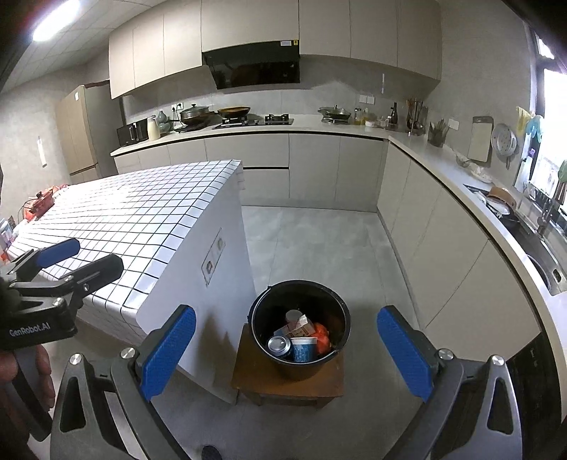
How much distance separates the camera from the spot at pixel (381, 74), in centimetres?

141.1

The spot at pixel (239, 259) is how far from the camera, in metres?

0.857

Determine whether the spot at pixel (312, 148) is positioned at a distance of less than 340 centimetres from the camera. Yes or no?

Yes

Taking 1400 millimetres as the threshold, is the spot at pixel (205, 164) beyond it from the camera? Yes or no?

No

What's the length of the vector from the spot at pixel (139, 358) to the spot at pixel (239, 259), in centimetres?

80.6

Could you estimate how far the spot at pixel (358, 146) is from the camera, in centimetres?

151.2

